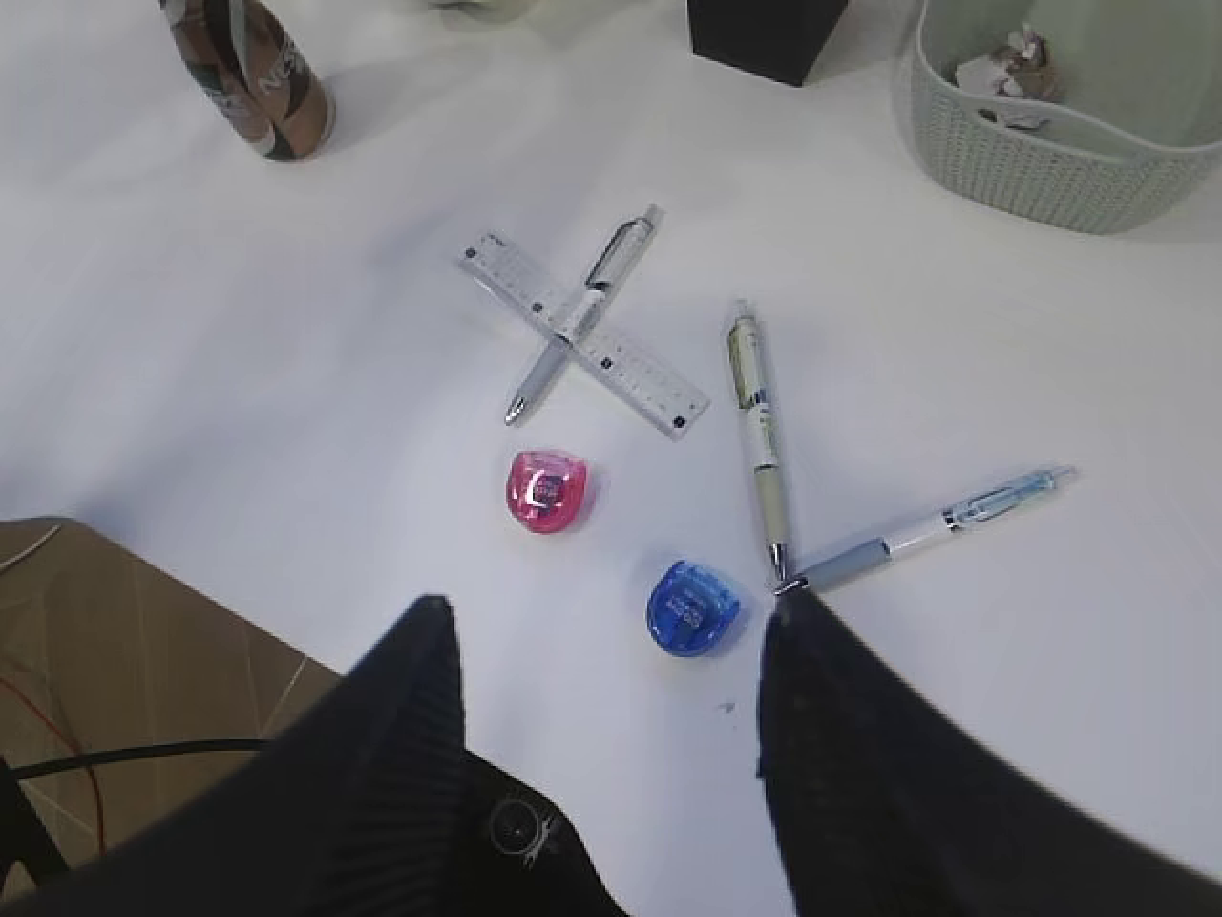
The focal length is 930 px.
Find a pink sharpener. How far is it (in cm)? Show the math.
Pixel: (545, 488)
Edge pixels: (547, 451), (547, 532)
Size in the image = 532 - 451 = 81 px
True size: about 4.1 cm
Depth = focal length * true size / size in the image = 930 * 4.1 / 81 = 47.1 cm
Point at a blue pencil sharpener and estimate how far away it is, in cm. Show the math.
Pixel: (694, 606)
Edge pixels: (663, 648), (715, 573)
Size in the image = sqrt((715 - 663)^2 + (648 - 573)^2) = 91 px
True size: about 4.4 cm
Depth = focal length * true size / size in the image = 930 * 4.4 / 91 = 45.0 cm
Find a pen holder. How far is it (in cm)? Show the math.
Pixel: (774, 39)
Edge pixels: (694, 42), (823, 42)
Size in the image = 823 - 694 = 129 px
True size: about 7.5 cm
Depth = focal length * true size / size in the image = 930 * 7.5 / 129 = 54.1 cm
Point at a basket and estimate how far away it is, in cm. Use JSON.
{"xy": [1104, 151], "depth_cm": 40.9}
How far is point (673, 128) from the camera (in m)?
0.551
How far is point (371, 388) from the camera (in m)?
0.520
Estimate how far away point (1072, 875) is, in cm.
6.2
